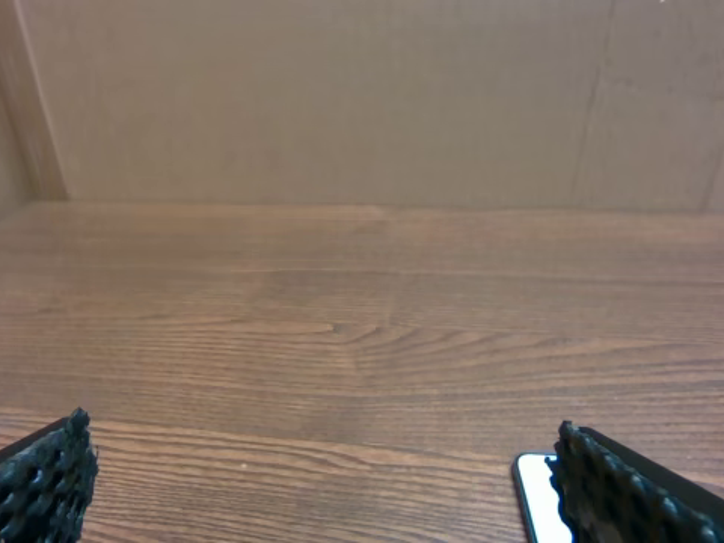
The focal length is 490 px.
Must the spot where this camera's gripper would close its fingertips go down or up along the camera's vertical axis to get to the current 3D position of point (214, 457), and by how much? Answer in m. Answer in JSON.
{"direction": "down", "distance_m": 0.081}

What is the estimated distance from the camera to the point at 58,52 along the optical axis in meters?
0.58

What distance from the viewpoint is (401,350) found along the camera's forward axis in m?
0.38

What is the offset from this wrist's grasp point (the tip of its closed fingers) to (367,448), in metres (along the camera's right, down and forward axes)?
(0.010, 0.075, 0.207)

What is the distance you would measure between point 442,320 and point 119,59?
498mm

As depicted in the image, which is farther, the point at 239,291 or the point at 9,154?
the point at 9,154

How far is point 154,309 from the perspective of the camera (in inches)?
17.08

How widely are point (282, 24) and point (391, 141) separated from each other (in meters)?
0.18

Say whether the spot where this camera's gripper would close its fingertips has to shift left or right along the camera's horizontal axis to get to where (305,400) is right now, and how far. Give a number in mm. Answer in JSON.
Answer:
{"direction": "left", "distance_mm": 32}

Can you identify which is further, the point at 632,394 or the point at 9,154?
the point at 9,154

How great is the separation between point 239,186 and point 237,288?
0.728 ft

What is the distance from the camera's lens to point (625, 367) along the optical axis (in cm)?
36.3

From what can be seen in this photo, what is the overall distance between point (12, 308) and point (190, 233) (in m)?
0.20

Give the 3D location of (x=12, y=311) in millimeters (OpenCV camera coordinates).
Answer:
(-328, 38, 435)

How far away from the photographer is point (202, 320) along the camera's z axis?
0.42m

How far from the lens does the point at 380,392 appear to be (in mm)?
343

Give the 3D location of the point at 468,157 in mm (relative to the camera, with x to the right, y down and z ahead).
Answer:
(125, -135, 590)

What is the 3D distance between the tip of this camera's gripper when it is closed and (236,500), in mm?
210

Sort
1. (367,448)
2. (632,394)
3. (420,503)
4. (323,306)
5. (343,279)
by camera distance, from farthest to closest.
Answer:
1. (343,279)
2. (323,306)
3. (632,394)
4. (367,448)
5. (420,503)

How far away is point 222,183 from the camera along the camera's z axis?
0.64m

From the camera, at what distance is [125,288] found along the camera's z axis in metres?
0.47

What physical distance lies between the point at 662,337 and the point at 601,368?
0.230ft

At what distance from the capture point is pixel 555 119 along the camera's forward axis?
562mm

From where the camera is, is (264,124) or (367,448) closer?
(367,448)

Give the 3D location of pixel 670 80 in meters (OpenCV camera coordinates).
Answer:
(0.322, -0.200, 0.533)

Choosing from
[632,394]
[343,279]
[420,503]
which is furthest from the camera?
[343,279]

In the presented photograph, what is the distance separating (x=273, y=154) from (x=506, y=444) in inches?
17.55
